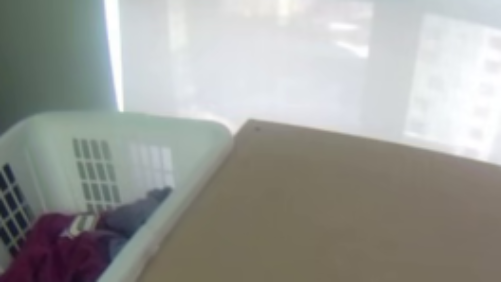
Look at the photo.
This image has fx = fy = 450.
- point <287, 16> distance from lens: 75.7 cm
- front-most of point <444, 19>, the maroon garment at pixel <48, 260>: the maroon garment at pixel <48, 260>
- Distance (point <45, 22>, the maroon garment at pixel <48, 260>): 67.8 cm
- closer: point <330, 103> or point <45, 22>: point <330, 103>
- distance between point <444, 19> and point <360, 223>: 41.8 cm
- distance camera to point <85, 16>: 94.8 cm
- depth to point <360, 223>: 42.8 cm
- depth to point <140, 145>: 65.3 cm
